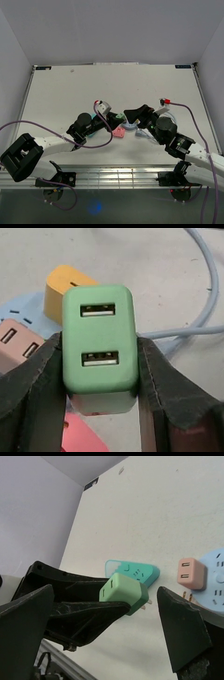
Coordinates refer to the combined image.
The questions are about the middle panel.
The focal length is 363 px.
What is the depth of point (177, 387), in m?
0.091
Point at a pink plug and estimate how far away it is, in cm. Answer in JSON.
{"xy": [14, 347], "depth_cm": 23.6}
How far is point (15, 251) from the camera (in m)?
0.382
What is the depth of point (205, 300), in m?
0.403
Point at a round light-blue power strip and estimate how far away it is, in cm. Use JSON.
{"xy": [28, 307], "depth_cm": 30.9}
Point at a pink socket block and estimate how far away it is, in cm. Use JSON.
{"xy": [77, 451], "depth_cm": 26.2}
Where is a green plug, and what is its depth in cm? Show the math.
Pixel: (97, 340)
Endpoints: (62, 350), (136, 348)
Size in pixels = √((136 - 62)² + (350 - 348)²) = 74 px
True size ≈ 2.5 cm
Depth = focal length · true size / size in pixels = 363 · 2.5 / 74 = 12.3 cm
